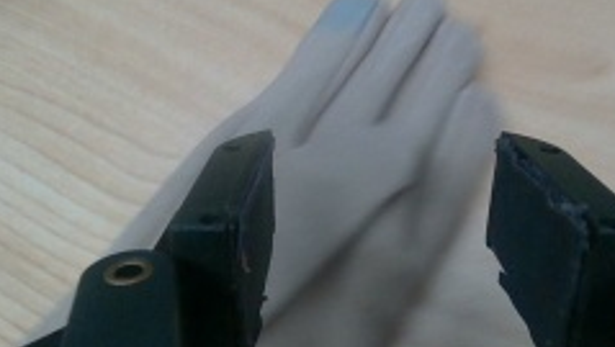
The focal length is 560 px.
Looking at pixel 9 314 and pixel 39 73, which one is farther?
pixel 39 73

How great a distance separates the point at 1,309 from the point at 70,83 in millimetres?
85

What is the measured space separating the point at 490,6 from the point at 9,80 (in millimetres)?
184

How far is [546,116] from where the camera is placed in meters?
0.174

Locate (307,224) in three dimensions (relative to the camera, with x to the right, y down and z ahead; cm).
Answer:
(0.0, 1.3, 14.4)

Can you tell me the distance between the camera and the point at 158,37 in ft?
0.713

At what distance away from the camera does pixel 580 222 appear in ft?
0.239

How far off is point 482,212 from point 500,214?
2.50 inches

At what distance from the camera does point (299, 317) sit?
13.4 centimetres

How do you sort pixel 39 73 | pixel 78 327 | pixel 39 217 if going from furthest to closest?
1. pixel 39 73
2. pixel 39 217
3. pixel 78 327

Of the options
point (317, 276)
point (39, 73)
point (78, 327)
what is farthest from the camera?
point (39, 73)

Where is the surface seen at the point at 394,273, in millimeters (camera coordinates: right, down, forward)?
(24, 27, 151)

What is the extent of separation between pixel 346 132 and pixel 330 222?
33 millimetres

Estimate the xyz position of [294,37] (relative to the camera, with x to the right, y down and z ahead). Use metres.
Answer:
(-0.005, -0.051, 0.208)

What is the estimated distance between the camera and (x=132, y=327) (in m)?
0.062

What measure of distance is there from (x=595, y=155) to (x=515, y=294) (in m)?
0.093

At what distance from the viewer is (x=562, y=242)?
7.7cm

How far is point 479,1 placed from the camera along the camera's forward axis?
0.204 m

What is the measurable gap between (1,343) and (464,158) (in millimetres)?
142

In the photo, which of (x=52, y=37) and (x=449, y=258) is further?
(x=52, y=37)

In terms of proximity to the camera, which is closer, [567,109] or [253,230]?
[253,230]

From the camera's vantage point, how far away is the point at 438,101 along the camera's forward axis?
16.9cm

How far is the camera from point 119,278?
0.071 metres
